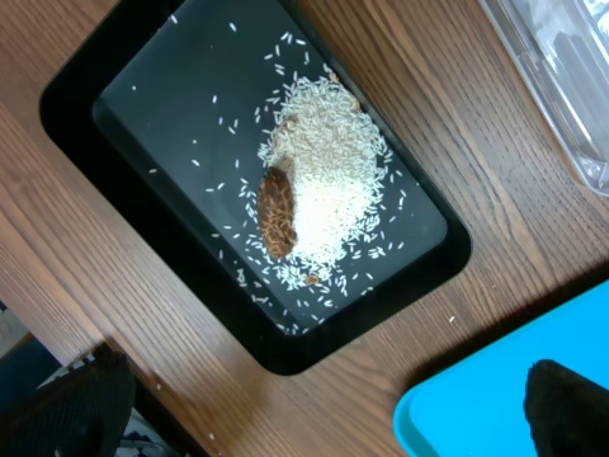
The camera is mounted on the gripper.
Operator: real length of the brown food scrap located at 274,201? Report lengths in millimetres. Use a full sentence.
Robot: At its longest, the brown food scrap located at 274,201 measures roughly 66 millimetres.
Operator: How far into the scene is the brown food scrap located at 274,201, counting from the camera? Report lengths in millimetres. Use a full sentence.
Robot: The z-distance from the camera to the brown food scrap located at 274,201 is 292 millimetres.
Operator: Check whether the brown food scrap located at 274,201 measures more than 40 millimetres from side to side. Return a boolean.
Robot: False
